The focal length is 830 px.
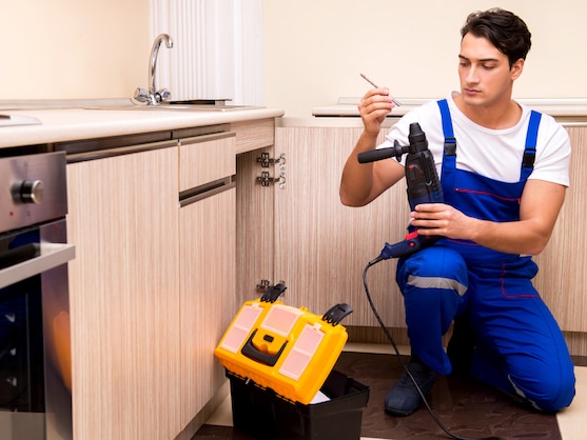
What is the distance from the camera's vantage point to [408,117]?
2.51 meters

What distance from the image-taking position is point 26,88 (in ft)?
7.73

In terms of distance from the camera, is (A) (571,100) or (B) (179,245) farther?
(A) (571,100)

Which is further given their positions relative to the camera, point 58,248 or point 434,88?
point 434,88

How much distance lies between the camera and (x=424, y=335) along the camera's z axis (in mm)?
2391

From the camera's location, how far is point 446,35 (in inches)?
137

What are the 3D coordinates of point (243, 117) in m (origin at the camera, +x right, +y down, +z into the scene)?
(-0.14, -0.29, 2.33)

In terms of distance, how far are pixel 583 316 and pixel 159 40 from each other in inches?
66.8

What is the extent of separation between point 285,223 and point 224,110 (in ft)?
1.87

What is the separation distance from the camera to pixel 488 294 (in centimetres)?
247

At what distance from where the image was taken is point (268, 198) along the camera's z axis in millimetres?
2874

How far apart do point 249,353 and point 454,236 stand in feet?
2.12

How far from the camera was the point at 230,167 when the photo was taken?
89.2 inches

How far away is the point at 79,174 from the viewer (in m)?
1.40

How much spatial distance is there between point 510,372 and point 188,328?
102cm

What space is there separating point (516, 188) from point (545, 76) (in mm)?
1206

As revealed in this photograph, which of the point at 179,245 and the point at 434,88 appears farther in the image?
the point at 434,88

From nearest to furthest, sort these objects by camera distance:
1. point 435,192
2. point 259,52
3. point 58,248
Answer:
point 58,248 → point 435,192 → point 259,52

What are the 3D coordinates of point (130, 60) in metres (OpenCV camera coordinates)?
(-0.60, -0.58, 3.03)

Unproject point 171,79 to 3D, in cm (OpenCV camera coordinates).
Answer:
(-46, -53, 309)

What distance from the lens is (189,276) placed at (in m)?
1.97

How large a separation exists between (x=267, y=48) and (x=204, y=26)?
1.87 ft

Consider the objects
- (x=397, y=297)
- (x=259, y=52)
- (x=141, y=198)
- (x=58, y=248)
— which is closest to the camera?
(x=58, y=248)
